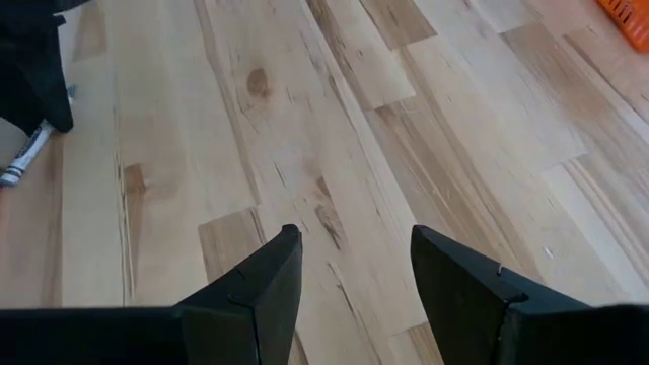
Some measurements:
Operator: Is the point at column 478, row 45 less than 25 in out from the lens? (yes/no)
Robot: yes
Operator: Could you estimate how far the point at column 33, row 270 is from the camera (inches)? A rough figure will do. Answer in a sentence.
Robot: From the viewpoint of this photo, the point at column 33, row 270 is 8 in away.
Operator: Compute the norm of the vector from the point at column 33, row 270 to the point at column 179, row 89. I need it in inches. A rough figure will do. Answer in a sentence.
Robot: From the point at column 33, row 270 to the point at column 179, row 89 it is 6 in.
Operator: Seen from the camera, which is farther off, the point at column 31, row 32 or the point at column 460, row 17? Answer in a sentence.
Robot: For the point at column 31, row 32 versus the point at column 460, row 17, the deeper object is the point at column 460, row 17.
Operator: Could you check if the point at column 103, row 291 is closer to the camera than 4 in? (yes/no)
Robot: no
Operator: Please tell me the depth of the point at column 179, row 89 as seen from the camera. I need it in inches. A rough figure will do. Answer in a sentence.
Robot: The camera sees the point at column 179, row 89 at a depth of 10 in.
